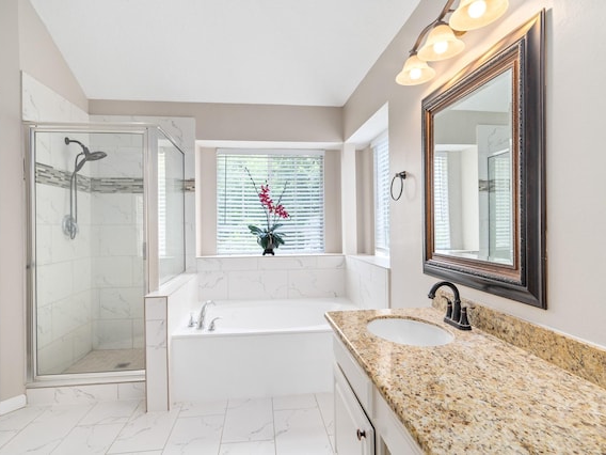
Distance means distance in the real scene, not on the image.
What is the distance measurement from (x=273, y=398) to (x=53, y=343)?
1.75 m

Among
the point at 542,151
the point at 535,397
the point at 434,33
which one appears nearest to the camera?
the point at 535,397

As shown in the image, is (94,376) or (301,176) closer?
(94,376)

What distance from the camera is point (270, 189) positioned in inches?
134

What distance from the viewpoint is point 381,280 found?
2.27 metres

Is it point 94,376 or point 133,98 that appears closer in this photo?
point 94,376

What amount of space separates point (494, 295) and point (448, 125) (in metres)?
0.82

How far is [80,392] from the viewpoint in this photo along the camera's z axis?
208 centimetres

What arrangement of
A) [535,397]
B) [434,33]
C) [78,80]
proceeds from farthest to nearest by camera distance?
[78,80] → [434,33] → [535,397]

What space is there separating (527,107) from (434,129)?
0.60 metres

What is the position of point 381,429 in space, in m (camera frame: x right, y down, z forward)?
(0.23, 0.60, 0.91)

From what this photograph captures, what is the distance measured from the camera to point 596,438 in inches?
24.1

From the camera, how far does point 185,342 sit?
2104 mm

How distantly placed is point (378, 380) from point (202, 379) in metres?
1.69

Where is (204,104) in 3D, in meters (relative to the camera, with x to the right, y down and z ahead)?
(-1.00, -1.24, 2.99)

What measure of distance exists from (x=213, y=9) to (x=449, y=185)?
196 centimetres

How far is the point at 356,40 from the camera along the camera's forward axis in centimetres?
223

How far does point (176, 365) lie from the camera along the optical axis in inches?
82.5

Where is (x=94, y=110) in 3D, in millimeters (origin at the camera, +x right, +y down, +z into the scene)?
(-2011, -1123, 2825)

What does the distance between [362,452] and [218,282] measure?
7.55 ft

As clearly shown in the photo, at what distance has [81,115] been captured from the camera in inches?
107

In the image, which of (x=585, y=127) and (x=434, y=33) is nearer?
(x=585, y=127)

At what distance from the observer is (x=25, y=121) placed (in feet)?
6.77
